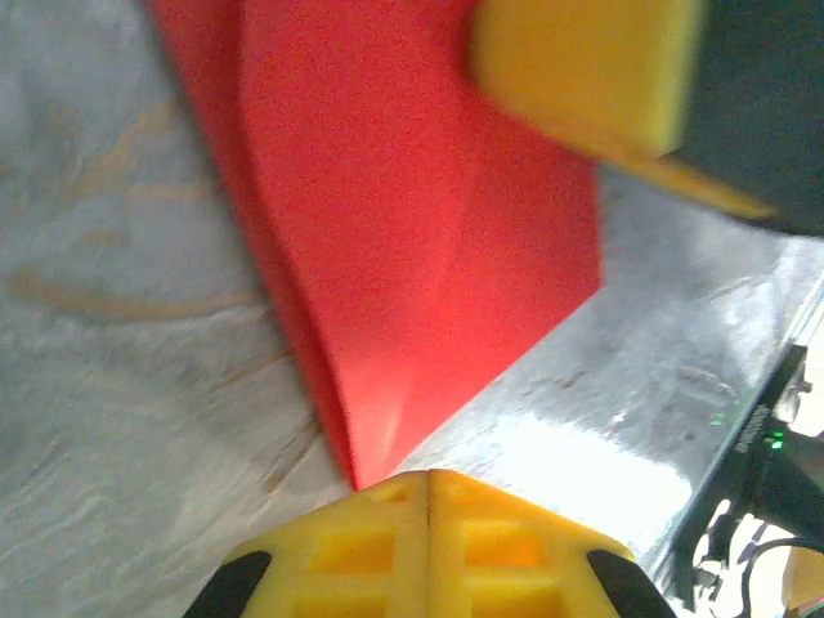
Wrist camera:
How far apart sideways are the gripper tips and the red paper seen at (421, 234), and in what direction, in cm? Digits only. Count left as positive.
=> 0.1
How far forward along the gripper's axis does the red paper seen at (421, 234) sit relative to the gripper's fingertips, in cm? Digits only.
=> 2.7
